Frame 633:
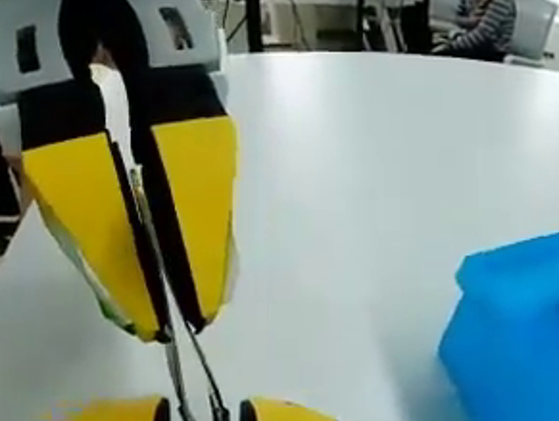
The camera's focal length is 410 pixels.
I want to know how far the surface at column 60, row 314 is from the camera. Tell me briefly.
About 18.4 cm.
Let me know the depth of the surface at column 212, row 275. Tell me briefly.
Estimated at 8.4 cm.
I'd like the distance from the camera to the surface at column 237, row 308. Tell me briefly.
That's 19.7 cm.
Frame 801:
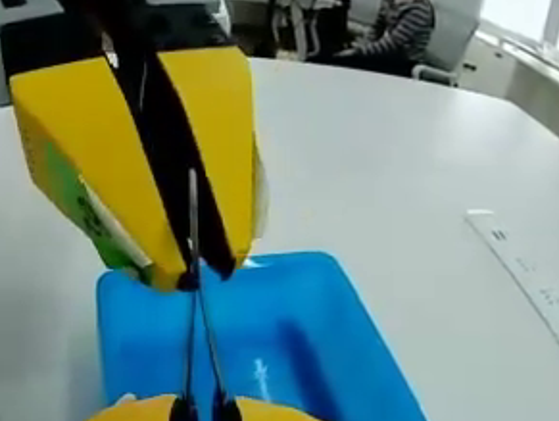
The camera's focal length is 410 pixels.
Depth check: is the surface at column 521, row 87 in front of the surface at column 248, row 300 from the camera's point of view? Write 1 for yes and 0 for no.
0
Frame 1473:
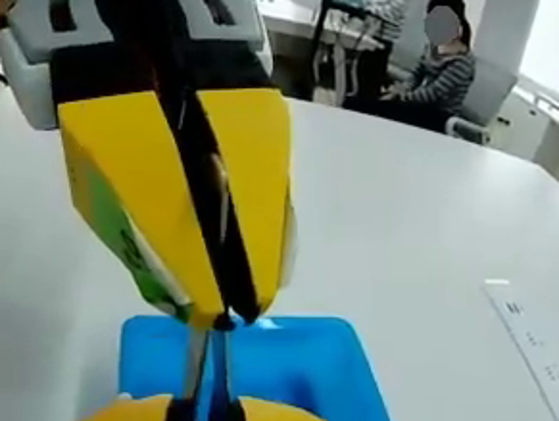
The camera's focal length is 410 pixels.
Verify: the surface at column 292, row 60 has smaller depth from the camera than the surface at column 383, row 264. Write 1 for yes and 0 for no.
0
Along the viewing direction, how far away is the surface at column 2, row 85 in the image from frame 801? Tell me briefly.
7.7 cm.
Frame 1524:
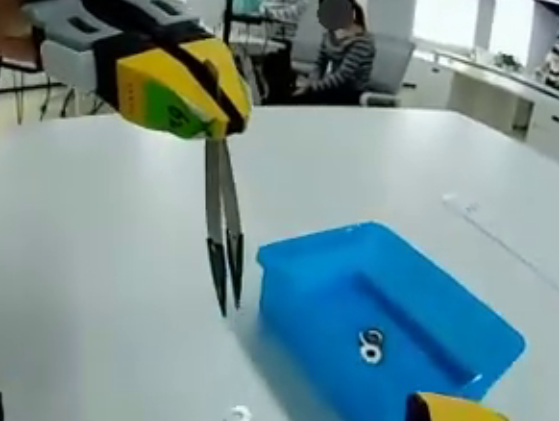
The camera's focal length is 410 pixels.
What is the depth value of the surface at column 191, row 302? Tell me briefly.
That's 29.4 cm.
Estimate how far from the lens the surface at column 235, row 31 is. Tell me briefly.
That's 219.5 cm.
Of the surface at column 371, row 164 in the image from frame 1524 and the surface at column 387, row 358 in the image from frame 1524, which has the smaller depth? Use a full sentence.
The surface at column 387, row 358 in the image from frame 1524 is closer to the camera.
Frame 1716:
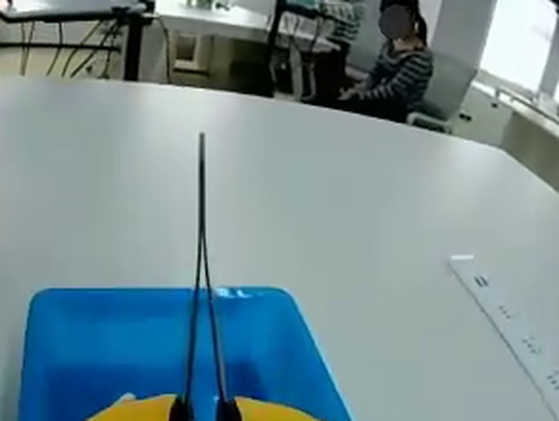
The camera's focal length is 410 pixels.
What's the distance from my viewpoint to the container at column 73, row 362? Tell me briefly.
Around 16.5 cm.
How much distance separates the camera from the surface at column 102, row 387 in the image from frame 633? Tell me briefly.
Depth: 15.2 cm.
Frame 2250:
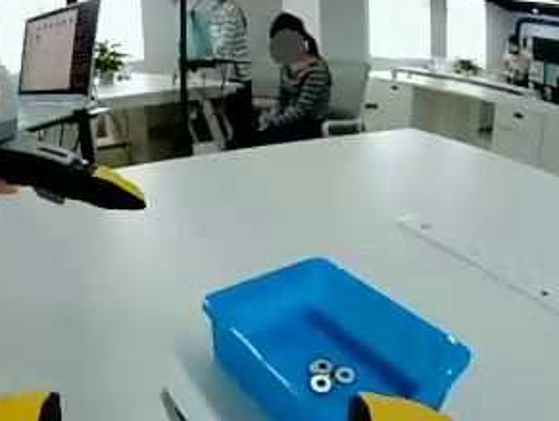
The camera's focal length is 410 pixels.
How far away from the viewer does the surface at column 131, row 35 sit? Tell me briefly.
The depth is 391.8 cm.
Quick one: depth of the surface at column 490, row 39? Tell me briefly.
Estimated at 579.6 cm.
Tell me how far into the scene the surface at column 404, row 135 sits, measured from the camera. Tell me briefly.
111.9 cm.
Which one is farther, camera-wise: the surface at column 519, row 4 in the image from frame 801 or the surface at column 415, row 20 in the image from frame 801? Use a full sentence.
I think the surface at column 519, row 4 in the image from frame 801.
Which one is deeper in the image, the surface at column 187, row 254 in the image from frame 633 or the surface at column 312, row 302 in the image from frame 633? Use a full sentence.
The surface at column 312, row 302 in the image from frame 633, it's more distant.
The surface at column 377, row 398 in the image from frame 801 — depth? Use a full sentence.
The camera is 16.8 cm from the surface at column 377, row 398 in the image from frame 801.
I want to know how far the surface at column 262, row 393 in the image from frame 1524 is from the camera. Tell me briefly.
It's roughly 23.2 cm from the lens.
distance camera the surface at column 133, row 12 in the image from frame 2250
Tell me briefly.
It's about 384.9 cm away.
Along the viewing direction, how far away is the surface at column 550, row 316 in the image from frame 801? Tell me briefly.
The depth is 29.1 cm.
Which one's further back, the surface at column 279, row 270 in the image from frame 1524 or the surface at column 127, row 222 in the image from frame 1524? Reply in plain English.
the surface at column 127, row 222 in the image from frame 1524
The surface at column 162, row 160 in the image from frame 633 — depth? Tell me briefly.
Somewhere near 9.1 cm.
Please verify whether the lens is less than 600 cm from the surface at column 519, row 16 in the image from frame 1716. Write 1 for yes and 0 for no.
1
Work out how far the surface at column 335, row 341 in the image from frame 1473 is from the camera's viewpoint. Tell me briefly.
Depth: 21.4 cm.
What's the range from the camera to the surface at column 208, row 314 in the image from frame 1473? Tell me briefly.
Its depth is about 6.3 cm.
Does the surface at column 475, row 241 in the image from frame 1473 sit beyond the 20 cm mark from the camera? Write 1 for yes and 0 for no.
1
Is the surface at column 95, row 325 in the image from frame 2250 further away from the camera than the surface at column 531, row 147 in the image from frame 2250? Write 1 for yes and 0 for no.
0
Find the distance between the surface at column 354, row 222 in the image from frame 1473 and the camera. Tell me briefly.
That's 41.0 cm.
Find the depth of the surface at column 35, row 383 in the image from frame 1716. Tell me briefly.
Approximately 11.7 cm.
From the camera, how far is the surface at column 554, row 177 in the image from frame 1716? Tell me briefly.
Roughly 281.2 cm.
